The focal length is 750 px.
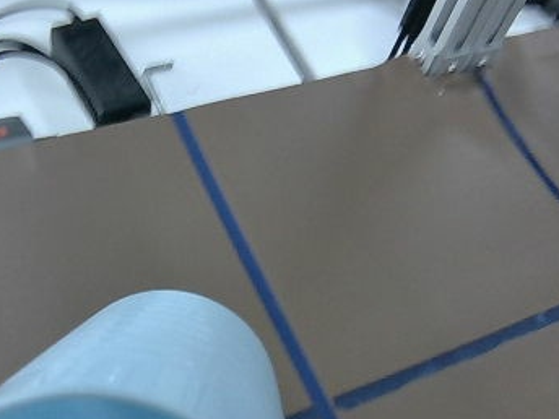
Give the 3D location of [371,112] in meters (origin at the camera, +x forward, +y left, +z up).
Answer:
(0.579, -0.069, 0.073)

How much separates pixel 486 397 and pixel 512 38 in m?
0.343

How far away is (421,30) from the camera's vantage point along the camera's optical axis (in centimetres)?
59.9

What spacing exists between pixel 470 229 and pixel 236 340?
0.377 meters

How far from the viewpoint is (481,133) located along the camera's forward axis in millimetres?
591

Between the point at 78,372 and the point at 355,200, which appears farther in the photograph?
the point at 355,200

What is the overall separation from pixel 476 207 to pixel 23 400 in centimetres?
46.0

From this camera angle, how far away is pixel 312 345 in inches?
17.84

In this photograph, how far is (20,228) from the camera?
45.8cm

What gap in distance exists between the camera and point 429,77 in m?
0.611

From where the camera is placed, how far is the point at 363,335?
0.464 meters

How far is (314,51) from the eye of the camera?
0.725m

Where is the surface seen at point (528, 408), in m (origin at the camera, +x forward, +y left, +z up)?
(0.458, -0.151, -0.120)

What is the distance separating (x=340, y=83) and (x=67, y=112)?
22.0cm

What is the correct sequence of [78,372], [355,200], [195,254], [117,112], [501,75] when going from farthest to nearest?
[501,75] → [117,112] → [355,200] → [195,254] → [78,372]

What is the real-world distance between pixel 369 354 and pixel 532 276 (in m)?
0.139

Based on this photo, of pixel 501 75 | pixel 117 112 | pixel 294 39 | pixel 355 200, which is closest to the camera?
pixel 355 200

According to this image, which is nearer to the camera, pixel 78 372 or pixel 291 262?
pixel 78 372

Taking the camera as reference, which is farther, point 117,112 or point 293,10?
point 293,10

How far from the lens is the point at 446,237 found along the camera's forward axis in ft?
1.718

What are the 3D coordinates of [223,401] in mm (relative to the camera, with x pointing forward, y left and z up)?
(136, 10, -35)

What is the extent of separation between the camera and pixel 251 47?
709mm

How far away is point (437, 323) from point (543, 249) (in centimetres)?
11.0
